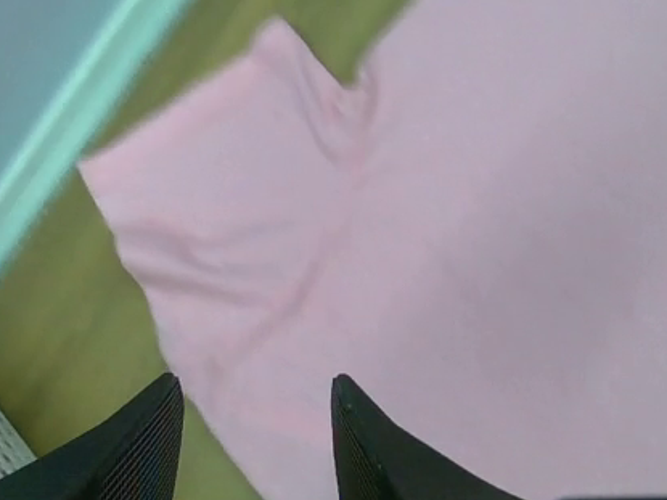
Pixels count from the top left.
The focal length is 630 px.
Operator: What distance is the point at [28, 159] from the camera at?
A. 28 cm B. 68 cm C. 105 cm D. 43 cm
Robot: D
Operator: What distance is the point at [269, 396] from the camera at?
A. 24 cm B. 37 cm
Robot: B
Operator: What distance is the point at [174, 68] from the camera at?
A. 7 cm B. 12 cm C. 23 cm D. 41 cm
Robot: D
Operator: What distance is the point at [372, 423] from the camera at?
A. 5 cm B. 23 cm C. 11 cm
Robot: C
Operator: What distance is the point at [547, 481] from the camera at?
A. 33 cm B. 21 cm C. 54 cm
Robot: A
